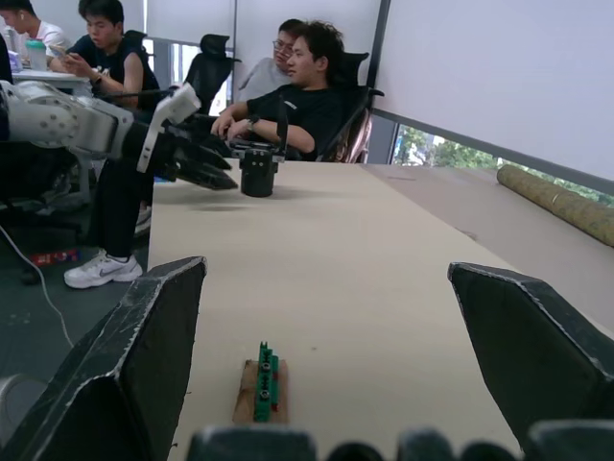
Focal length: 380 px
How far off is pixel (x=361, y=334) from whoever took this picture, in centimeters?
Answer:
27.6 cm
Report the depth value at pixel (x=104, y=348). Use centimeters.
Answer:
6.0 cm
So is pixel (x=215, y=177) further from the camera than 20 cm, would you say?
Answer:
Yes
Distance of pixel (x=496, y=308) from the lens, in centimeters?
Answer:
8.2 cm
